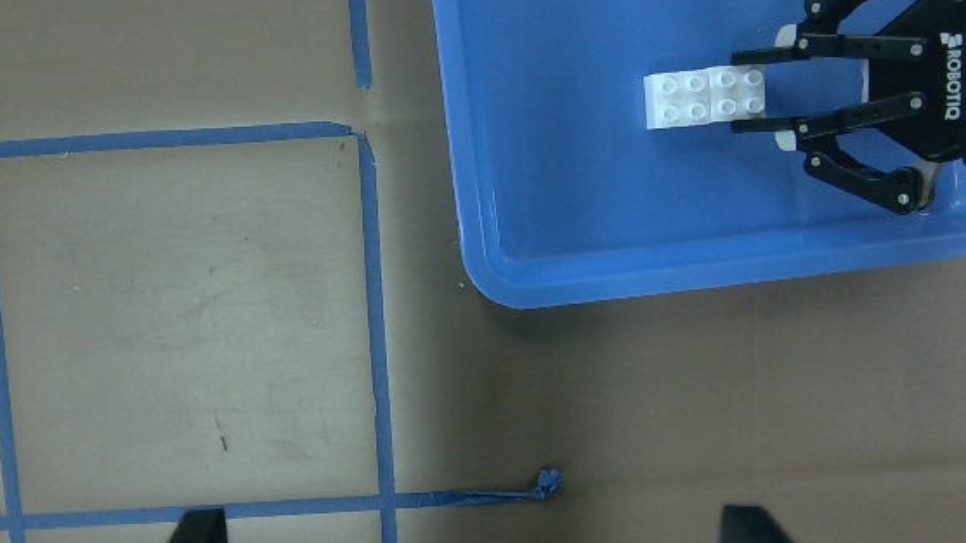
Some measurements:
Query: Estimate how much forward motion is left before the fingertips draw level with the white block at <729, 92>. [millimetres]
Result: Roughly 322 mm.
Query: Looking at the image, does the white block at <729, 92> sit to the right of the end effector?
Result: yes
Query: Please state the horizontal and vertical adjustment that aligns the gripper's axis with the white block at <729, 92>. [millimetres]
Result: Right by 171 mm and up by 103 mm.
